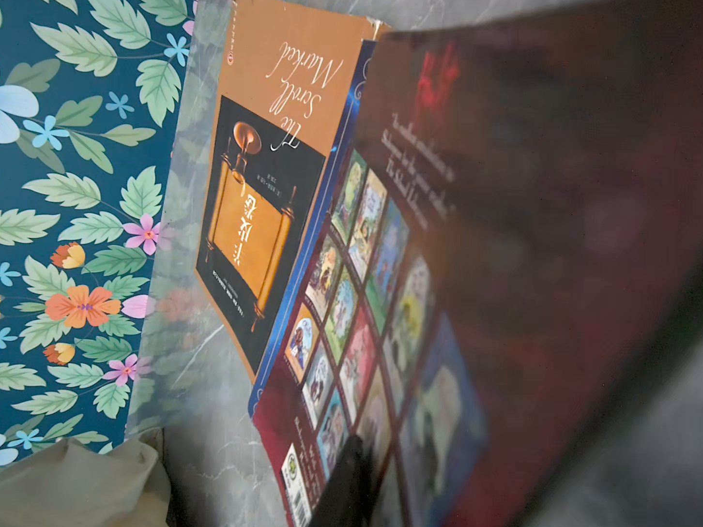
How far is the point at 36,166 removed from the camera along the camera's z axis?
17.22 inches

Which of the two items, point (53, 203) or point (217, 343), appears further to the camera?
point (53, 203)

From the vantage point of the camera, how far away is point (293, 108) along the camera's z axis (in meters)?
0.196

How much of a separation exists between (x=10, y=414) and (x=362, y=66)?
71.9cm

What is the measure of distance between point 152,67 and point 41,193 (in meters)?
0.203

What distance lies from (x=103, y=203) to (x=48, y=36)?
18.0 cm

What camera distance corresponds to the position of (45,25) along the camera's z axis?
389mm

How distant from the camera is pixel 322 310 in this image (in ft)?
0.534

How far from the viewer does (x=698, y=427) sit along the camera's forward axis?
7.1 cm

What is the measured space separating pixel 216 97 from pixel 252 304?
9.36 inches

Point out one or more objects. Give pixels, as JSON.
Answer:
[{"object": "red book", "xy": [557, 209]}]

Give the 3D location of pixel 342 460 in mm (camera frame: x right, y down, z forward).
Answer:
(-2, 47, 84)

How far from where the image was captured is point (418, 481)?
0.110 m

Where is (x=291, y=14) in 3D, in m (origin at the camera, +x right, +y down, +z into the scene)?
(-0.036, -0.142, 0.204)

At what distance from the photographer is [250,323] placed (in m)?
0.230

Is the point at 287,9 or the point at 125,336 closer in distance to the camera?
the point at 287,9

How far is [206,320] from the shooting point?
1.126ft
